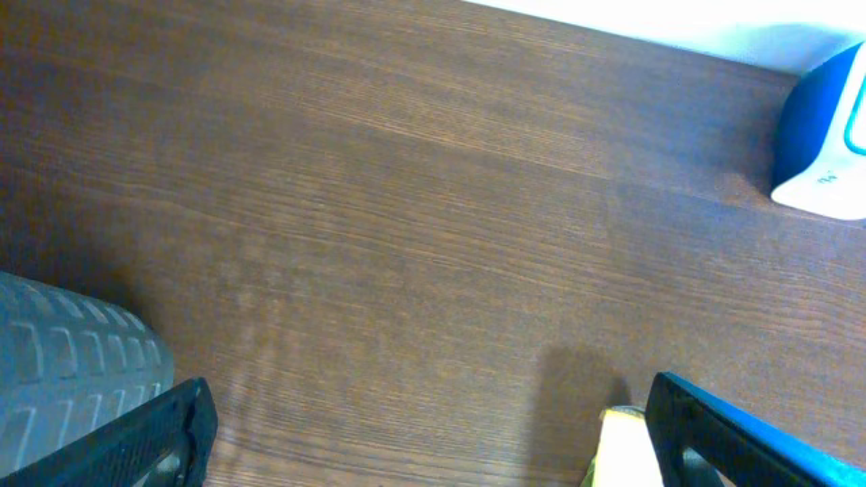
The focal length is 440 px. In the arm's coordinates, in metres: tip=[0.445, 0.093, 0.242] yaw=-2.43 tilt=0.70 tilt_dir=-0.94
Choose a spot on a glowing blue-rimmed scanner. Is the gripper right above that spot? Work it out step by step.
Glowing blue-rimmed scanner: pixel (819, 169)
Where the gripper would land: (410, 366)
Error right in the picture ≈ 0.322 m
Error up in the picture ≈ 0.154 m
Picture right, in the arm's axes = (cos(yaw), sin(yaw)) = (cos(-2.43), sin(-2.43)) = (-0.757, -0.653)
Picture up, in the arm's axes = (-sin(yaw), cos(yaw)) = (0.653, -0.757)
Move = error right × picture right + error up × picture up = 0.322 × (-0.757, -0.653) + 0.154 × (0.653, -0.757) = (-0.143, -0.327) m
Target = tip + move = (0.445, 0.093) + (-0.143, -0.327) = (0.302, -0.234) m
Distance to move = √((-0.143)² + (-0.327)²) = 0.357 m
Lined up (within 0.02 m)? 0.357 ≥ 0.02, so no
